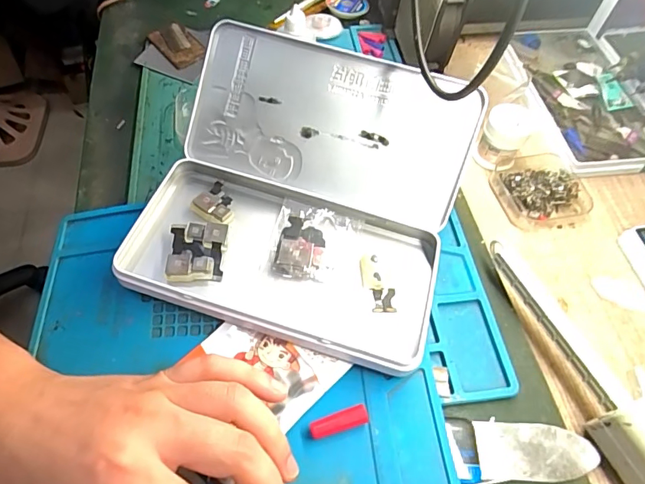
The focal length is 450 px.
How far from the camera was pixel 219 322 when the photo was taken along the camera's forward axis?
0.911 feet

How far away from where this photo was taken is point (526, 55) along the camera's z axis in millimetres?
453

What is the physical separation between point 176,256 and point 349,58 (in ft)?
0.58

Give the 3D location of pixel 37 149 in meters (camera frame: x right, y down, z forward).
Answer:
(-0.868, -0.283, 1.325)

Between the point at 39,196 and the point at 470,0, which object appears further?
the point at 39,196

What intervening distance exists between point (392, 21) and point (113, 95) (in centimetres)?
27.9

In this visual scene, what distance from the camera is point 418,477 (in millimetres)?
246

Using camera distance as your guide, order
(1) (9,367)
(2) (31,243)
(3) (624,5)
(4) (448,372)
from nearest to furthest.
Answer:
(1) (9,367), (4) (448,372), (3) (624,5), (2) (31,243)

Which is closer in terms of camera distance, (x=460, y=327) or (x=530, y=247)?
(x=460, y=327)

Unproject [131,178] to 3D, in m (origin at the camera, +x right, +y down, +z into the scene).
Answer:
(-0.152, -0.051, 0.351)

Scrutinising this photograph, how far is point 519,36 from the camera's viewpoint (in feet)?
1.51

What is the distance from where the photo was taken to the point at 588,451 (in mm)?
269

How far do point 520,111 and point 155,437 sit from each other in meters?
0.35

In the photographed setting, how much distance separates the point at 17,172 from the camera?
4.200 ft

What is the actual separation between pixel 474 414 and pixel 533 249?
140 millimetres

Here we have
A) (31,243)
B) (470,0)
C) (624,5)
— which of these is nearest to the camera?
(470,0)

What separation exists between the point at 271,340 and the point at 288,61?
0.629 feet

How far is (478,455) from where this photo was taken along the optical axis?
26.7cm

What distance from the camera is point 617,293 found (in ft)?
1.09

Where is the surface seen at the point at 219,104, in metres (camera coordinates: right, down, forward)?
(-0.076, -0.100, 0.326)

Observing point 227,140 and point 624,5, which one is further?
point 624,5

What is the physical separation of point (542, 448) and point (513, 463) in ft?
0.07

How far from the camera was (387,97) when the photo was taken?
1.028 feet
